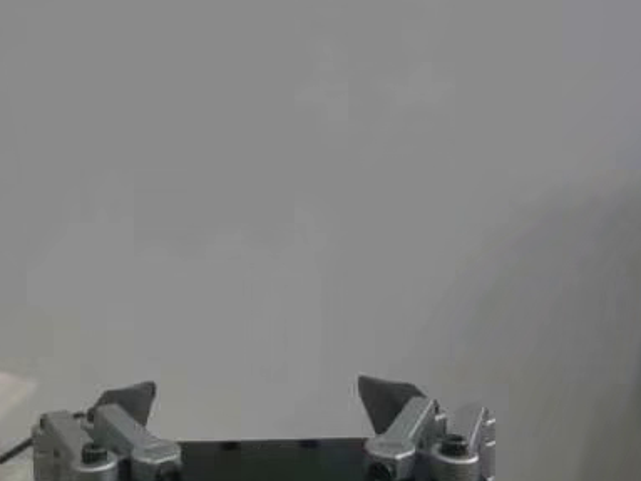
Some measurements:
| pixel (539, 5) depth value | 61.9cm |
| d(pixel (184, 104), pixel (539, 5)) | 38.4cm |
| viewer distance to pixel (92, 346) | 58.2cm |
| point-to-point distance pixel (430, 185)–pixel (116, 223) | 34.3cm |
